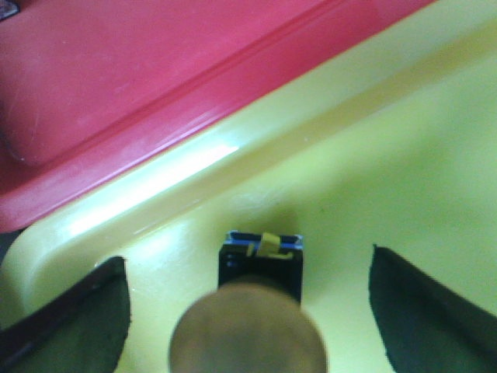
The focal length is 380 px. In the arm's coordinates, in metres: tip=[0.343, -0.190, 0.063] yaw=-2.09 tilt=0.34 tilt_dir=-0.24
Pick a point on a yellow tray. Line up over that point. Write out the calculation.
Yellow tray: pixel (373, 149)
Where the gripper would land: (255, 282)
Gap right in the picture ≈ 0.045 m
Gap up in the picture ≈ 0.041 m
Picture right, in the arm's axes = (cos(yaw), sin(yaw)) = (cos(-2.09), sin(-2.09)) = (-0.496, -0.868)
Picture up, in the arm's axes = (-sin(yaw), cos(yaw)) = (0.868, -0.496)
Move = gap right × picture right + gap up × picture up = 0.045 × (-0.496, -0.868) + 0.041 × (0.868, -0.496) = (0.013, -0.059) m
Goal = tip + move = (0.343, -0.190) + (0.013, -0.059) = (0.356, -0.249) m
Distance to move = √(0.013² + (-0.059)²) = 0.060 m
Lined up before moving (within 0.02 m)? 0.060 ≥ 0.02, so no
